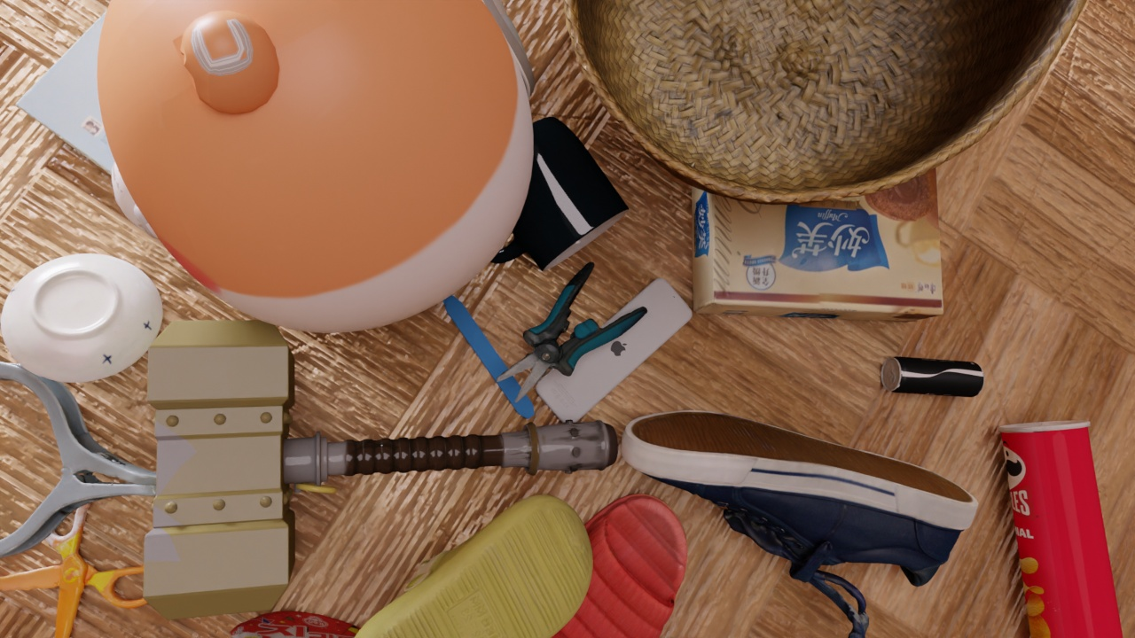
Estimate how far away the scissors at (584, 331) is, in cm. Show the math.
Edges: (592, 269), (497, 378)
True span across the line of sight ~ 11.5 cm
Span in the image = sqrt((592 - 497)**2 + (378 - 269)**2) = 145 px
Focal length ~ 810 px
Depth = focal length * true span / span in the image = 810 * 11.5 / 145 = 64.2 cm
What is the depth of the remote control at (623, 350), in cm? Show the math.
Edges: (550, 408), (679, 294)
True span across the line of sight ~ 14.3 cm
Span in the image = sqrt((679 - 550)**2 + (408 - 294)**2) = 172 px
Depth = focal length * true span / span in the image = 810 * 14.3 / 172 = 67.3 cm
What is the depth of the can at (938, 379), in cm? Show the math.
Edges: (880, 373), (984, 380)
True span across the line of sight ~ 9.1 cm
Span in the image = sqrt((984 - 880)**2 + (380 - 373)**2) = 104 px
Depth = focal length * true span / span in the image = 810 * 9.1 / 104 = 70.9 cm
